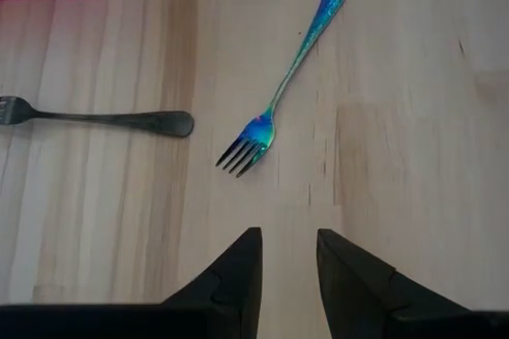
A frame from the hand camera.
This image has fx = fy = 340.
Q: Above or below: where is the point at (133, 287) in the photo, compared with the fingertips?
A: Below
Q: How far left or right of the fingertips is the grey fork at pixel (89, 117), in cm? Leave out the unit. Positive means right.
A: -15.7
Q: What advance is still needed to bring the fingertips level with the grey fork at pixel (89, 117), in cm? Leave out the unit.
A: 18.0
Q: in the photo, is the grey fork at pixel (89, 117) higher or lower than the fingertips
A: Higher
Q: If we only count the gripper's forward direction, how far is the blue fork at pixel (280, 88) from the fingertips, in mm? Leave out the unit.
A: 165
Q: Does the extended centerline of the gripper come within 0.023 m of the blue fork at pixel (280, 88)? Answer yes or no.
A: No
